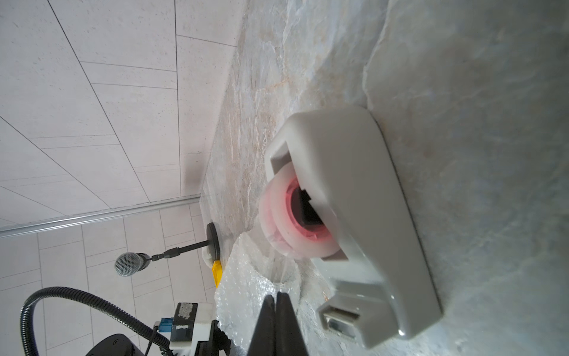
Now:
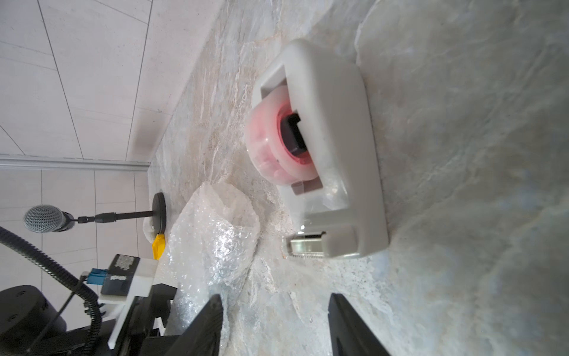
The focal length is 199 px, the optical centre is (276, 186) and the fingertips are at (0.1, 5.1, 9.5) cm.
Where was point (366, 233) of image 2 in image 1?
[407, 313]
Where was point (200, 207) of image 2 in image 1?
[242, 261]
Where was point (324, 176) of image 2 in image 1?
[346, 250]
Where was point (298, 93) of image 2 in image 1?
[303, 174]
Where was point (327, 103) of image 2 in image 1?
[335, 177]
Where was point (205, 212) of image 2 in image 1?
[246, 267]
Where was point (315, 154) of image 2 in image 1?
[331, 228]
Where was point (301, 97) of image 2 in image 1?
[306, 177]
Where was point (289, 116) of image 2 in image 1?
[300, 191]
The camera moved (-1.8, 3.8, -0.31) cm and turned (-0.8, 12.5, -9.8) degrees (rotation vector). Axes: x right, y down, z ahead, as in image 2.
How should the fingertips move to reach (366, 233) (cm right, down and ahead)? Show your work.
In image 1: (407, 313)
Lens distortion: small
Corrected for the turn = (407, 313) rotated by (0.8, -12.5, 9.8) degrees = (331, 312)
Parallax in y = 312 − 233 = 79 px
Pixels from centre = 312 − 186 = 126 px
Depth = (focal length × move down − pixels from centre × move ahead) / parallax = (199 × 3.8 − 126 × (-0.31)) / 79 = (756.2 − (-39.06)) / 79 = 795.26 / 79 = 10.1 cm
Right of the camera ≈ 4.6 cm
Down from the camera ≈ 2.2 cm
Offset = (right, down, depth) − fingertips = (4.6, 2.2, 10.1) − (0.1, 5.1, 9.5) = (4.5, -2.9, 0.6) cm
Between the fingers? no
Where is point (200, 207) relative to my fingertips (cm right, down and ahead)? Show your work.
In image 1: (242, 261)
Lens distortion: small, but non-square pixels can throw off triangulation
Depth by eye ≈ 19.8 cm
Right of the camera ≈ -7.5 cm
Down from the camera ≈ 1.9 cm
Offset = (right, down, depth) − fingertips = (-7.5, 1.9, 19.8) − (0.1, 5.1, 9.5) = (-7.6, -3.2, 10.3) cm
Between the fingers? no
